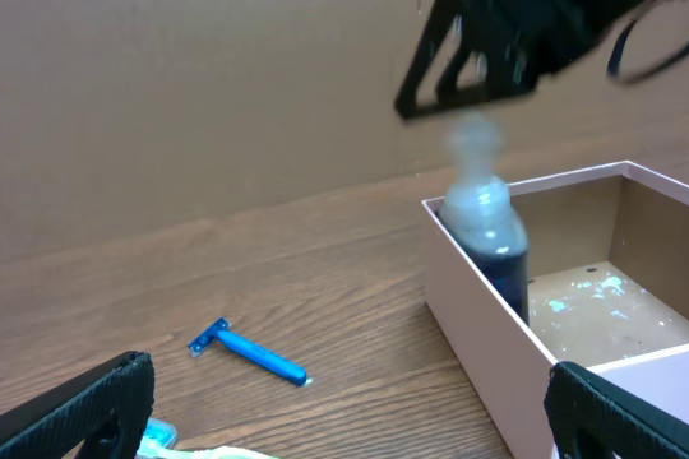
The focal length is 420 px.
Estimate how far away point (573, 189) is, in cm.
34.8
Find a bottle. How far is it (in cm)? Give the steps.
Position in the image: (479, 217)
Edge pixels: (450, 231), (516, 214)
Apparent span = √((516 - 450)² + (231 - 214)²) = 68 px
Actual span ≈ 4.6 cm
Distance from the camera = focal length · actual span / apparent span = 420 · 4.6 / 68 = 28.4 cm
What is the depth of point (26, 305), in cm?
46.3
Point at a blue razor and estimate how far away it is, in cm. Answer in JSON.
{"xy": [246, 348], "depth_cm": 33.6}
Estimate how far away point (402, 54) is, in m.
0.568
